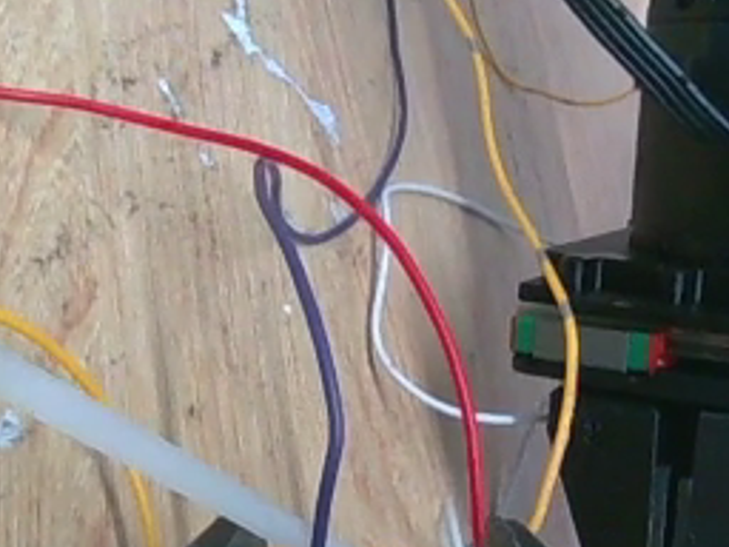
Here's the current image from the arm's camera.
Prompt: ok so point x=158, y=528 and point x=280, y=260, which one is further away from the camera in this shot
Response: My answer is point x=280, y=260.

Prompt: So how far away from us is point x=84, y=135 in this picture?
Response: Its depth is about 7.8 in.

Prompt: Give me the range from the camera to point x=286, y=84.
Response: Looks like 10.0 in.

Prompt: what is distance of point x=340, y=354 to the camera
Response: It's about 9.4 in away.

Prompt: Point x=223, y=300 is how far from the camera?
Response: It's about 8.4 in away.

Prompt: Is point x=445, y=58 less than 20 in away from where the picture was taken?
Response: Yes

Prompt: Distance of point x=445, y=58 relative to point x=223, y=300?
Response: Roughly 5.5 in in a straight line.

